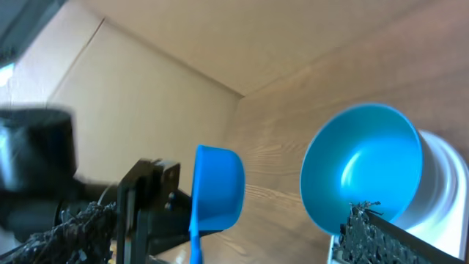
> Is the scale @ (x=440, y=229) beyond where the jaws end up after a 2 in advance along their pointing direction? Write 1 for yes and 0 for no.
1
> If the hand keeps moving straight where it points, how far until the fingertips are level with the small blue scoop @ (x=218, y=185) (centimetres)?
11.2
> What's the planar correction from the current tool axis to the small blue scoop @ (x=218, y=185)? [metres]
left 0.014 / down 0.070
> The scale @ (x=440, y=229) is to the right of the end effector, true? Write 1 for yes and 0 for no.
1
